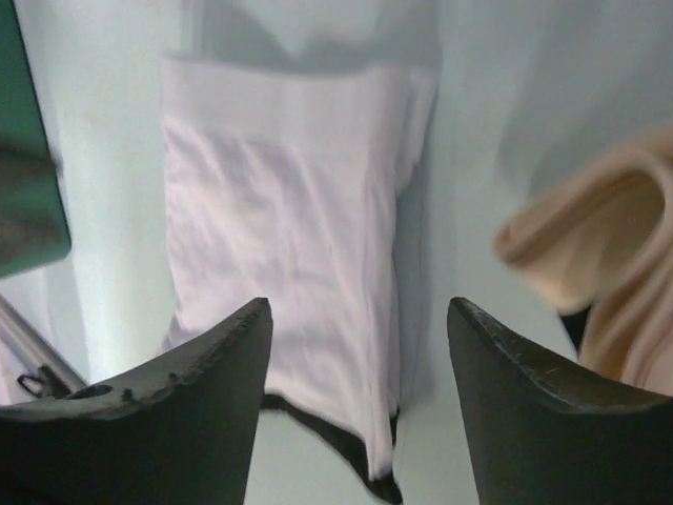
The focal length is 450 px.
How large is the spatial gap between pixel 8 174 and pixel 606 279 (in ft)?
0.856

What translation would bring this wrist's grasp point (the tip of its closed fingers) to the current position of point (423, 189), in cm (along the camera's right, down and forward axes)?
(2.8, -4.4, 3.6)

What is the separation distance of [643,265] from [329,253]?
145mm

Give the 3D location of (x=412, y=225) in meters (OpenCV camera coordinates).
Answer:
(0.033, -0.011, 0.193)

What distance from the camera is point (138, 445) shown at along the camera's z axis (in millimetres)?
68

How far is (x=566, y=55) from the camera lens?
14.0cm

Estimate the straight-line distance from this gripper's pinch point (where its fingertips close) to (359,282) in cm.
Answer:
7.1

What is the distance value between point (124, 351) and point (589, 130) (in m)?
0.427

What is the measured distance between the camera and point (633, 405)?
5.9cm

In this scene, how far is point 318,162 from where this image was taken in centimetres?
21.7

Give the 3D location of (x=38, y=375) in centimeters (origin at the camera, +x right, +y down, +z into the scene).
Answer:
(-38.3, 15.8, 59.9)

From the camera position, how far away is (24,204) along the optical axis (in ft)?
1.339

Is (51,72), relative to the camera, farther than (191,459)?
Yes

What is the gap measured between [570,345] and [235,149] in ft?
0.622

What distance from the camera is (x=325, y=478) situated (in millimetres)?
281

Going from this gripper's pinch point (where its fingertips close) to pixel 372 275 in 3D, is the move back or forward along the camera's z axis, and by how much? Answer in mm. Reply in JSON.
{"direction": "forward", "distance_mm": 63}

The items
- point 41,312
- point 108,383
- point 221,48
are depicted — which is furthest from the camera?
point 41,312

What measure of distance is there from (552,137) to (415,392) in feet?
0.429

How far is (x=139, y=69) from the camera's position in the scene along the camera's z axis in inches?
11.68

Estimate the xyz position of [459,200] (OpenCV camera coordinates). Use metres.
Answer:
(0.049, -0.020, 0.176)

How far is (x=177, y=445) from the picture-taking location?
82mm

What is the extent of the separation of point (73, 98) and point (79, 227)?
11.8 centimetres

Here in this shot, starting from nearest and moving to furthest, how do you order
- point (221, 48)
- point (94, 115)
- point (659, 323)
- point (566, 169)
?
point (659, 323) < point (566, 169) < point (221, 48) < point (94, 115)

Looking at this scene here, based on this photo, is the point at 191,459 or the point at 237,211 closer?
the point at 191,459

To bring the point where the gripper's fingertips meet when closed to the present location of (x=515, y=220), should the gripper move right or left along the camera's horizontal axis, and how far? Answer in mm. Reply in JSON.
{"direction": "right", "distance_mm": 51}

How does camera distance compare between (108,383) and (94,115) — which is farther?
(94,115)

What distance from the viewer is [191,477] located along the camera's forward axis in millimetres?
89
